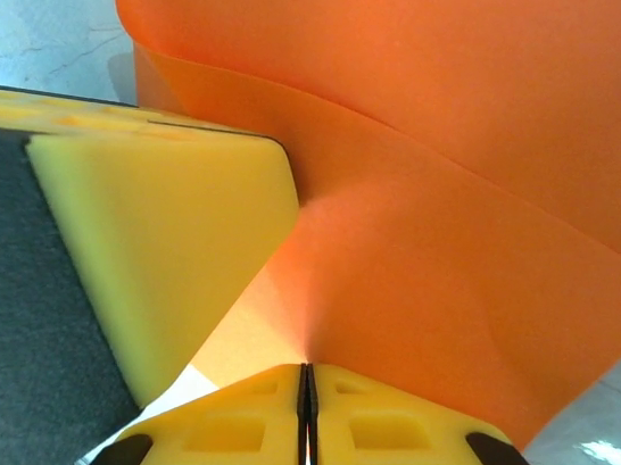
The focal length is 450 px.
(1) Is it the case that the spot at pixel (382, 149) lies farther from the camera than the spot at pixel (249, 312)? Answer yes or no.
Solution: no
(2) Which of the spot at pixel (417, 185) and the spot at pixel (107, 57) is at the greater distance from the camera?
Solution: the spot at pixel (107, 57)
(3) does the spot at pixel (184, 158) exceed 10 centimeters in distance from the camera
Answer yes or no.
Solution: no
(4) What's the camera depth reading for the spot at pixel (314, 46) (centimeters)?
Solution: 6.6 centimeters
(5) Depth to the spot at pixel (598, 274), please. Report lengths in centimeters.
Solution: 5.7 centimeters
